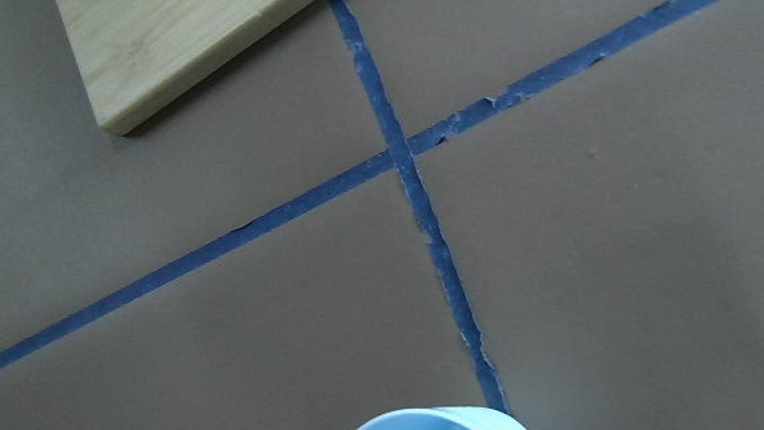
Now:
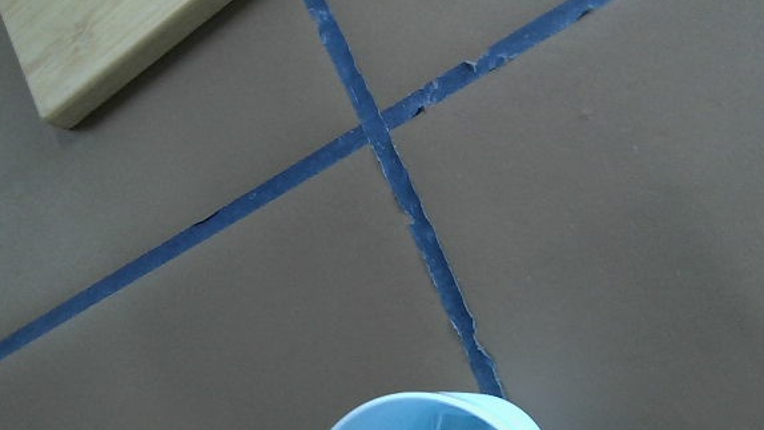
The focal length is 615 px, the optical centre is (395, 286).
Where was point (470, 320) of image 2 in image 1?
[478, 333]
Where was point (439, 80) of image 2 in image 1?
[461, 113]
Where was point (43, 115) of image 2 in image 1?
[100, 123]
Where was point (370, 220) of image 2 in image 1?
[392, 237]
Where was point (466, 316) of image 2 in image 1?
[474, 329]
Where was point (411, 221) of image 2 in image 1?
[430, 240]
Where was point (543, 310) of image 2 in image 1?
[544, 329]
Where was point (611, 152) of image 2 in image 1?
[614, 189]
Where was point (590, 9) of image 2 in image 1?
[601, 57]
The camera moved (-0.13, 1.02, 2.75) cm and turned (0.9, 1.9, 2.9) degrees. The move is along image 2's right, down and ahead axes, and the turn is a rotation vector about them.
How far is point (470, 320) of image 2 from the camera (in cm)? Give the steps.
In image 1: (478, 333)
Lens distortion: small
Without the rotation = (478, 333) rotated by (-0.9, -1.9, -2.9) degrees = (460, 339)
Disparity in y = 339 - 320 = 19 px
Pixels from centre = 339 - 286 = 53 px
Depth = (focal length × move down - pixels from centre × move ahead) / disparity = (615 × 1.02 - 53 × 2.75) / 19 = (627.3 - 145.75) / 19 = 481.55 / 19 = 25.3 cm
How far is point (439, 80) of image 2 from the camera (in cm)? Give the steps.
In image 1: (461, 113)
Lens distortion: small
Without the rotation = (461, 113) rotated by (-0.9, -1.9, -2.9) degrees = (432, 121)
Disparity in y = 121 - 80 = 41 px
Pixels from centre = 121 - 286 = -165 px
Depth = (focal length × move down - pixels from centre × move ahead) / disparity = (615 × 1.02 - (-165) × 2.75) / 41 = (627.3 - (-453.75)) / 41 = 1081.05 / 41 = 26.4 cm
